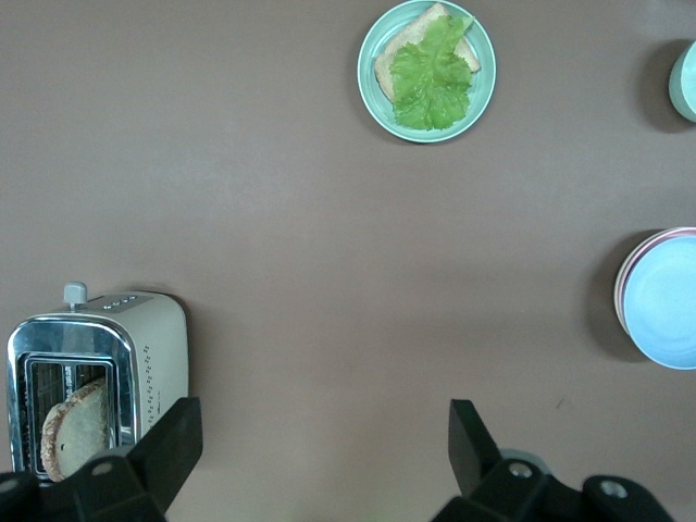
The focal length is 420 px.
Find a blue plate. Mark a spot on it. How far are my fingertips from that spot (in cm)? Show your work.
Where the fingertips would meet: at (324, 425), depth ≈ 16.4 cm
Blue plate: at (660, 287), depth ≈ 64.4 cm
Forward = object depth − fingertip depth = 64.4 − 16.4 = 48.0 cm
Right of the fingertips ≈ 48.7 cm
Down from the fingertips ≈ -2.8 cm
Total distance = √(forward² + right² + down²) = √(48.0² + 48.7² + (-2.8)²) = 68.4 cm
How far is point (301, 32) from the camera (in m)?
0.61
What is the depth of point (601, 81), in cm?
62.6
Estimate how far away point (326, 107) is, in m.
0.63
